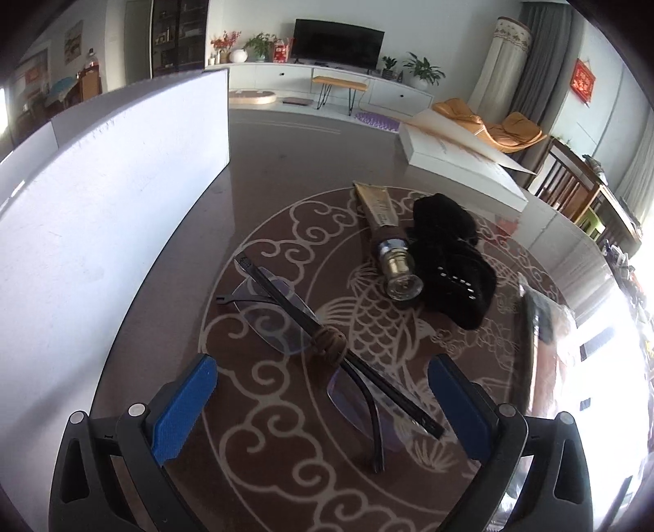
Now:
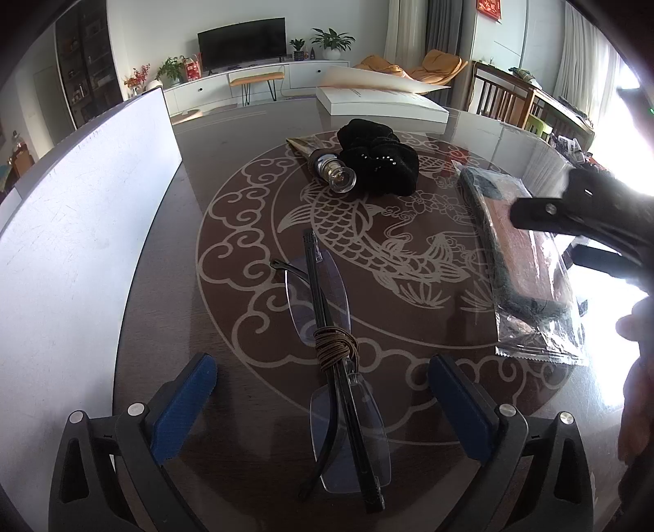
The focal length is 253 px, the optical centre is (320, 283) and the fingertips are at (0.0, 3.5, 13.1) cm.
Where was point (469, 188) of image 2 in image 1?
[527, 322]
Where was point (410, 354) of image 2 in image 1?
[392, 512]
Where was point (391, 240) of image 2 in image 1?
[428, 380]
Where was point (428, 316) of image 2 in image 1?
[428, 480]
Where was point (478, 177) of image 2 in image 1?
[539, 311]
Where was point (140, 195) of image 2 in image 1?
[158, 210]
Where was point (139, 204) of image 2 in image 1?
[156, 220]
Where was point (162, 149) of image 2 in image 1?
[206, 148]
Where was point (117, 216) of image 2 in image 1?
[119, 239]
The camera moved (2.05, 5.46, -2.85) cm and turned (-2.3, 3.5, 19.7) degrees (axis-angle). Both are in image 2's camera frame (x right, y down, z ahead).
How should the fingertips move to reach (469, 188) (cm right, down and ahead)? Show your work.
Match in image 1: (527, 322)
Lens distortion: too large to triangulate
Estimated depth ≈ 18.5 cm
Right of the camera ≈ 13.3 cm
Down from the camera ≈ -8.4 cm
From the fingertips = (right, down, depth) - fingertips = (13.3, -8.4, 18.5) - (0.0, 3.5, 13.1) = (13.3, -11.9, 5.4) cm
Between the fingers? no
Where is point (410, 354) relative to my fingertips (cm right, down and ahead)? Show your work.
Match in image 1: (392, 512)
Lens distortion: too large to triangulate
Estimated depth ≈ 11.6 cm
Right of the camera ≈ 4.4 cm
Down from the camera ≈ 3.5 cm
From the fingertips = (right, down, depth) - fingertips = (4.4, 3.5, 11.6) - (0.0, 3.5, 13.1) = (4.4, 0.0, -1.5) cm
Between the fingers? maybe
